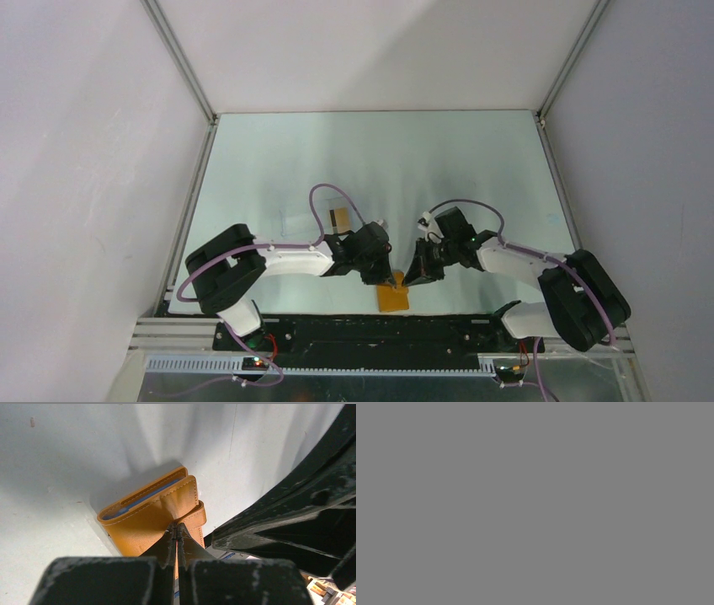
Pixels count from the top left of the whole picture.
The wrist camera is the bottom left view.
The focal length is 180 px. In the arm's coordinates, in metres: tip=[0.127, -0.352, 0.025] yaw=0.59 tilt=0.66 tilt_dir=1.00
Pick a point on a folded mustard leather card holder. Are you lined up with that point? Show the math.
Folded mustard leather card holder: at (139, 530)
Where the gripper would land if lowered straight down: (165, 516)
Error right in the image: about -0.030 m
Error up in the image: about 0.012 m, ignoring height (the point only appears below the landing spot because of the viewpoint)
Image right, in the arm's axes = (cos(yaw), sin(yaw)) = (cos(0.59), sin(0.59)) = (0.831, 0.556)
Image up, in the arm's axes = (-sin(yaw), cos(yaw)) = (-0.556, 0.831)
Move = error right * image right + error up * image up = -0.030 * (0.831, 0.556) + 0.012 * (-0.556, 0.831) = (-0.032, -0.007) m
Target = tip + move = (0.127, -0.352) + (-0.032, -0.007) = (0.095, -0.359) m
Length of the move = sqrt((-0.032)^2 + (-0.007)^2) = 0.033 m
Lined up (within 0.02 m)? 0.033 >= 0.02, so no
